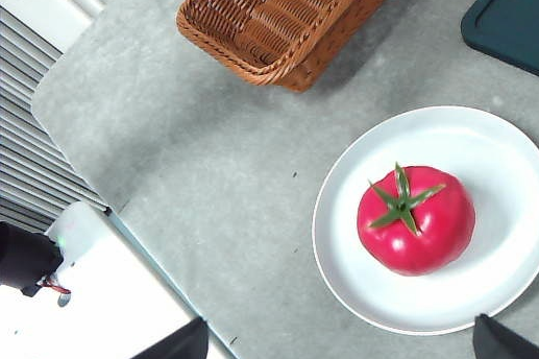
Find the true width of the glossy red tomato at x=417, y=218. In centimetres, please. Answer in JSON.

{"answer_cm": 7.6}

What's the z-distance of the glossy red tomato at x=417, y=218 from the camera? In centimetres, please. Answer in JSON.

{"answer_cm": 30.6}

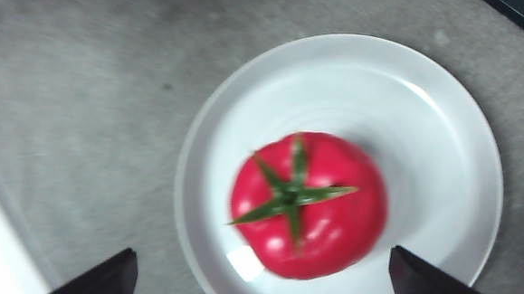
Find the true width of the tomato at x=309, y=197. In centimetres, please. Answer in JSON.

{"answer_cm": 7.3}

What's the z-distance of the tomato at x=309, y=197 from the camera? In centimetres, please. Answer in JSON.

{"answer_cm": 18.7}

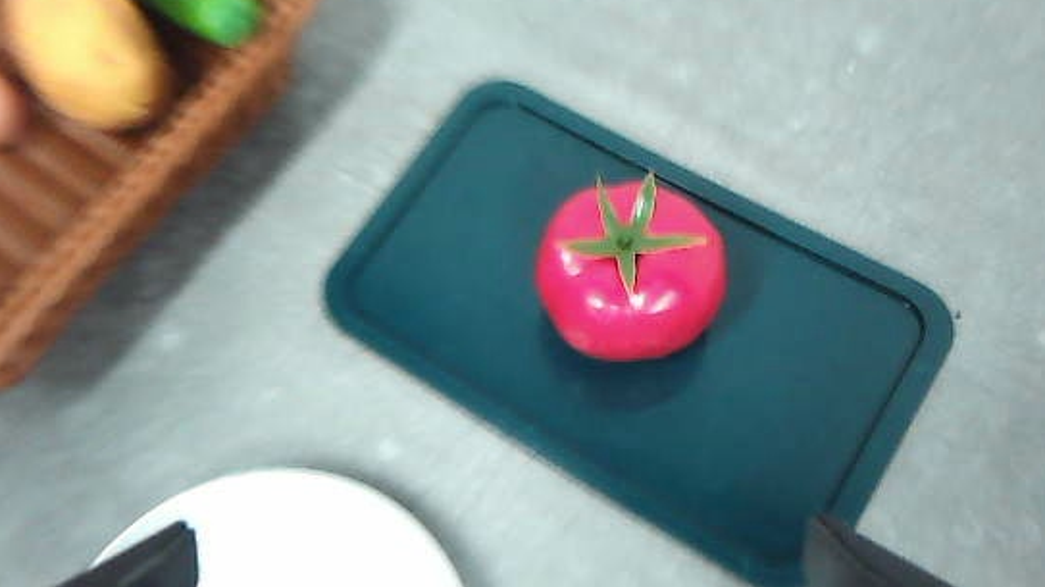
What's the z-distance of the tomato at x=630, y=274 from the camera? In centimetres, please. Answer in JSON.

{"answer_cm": 34.4}

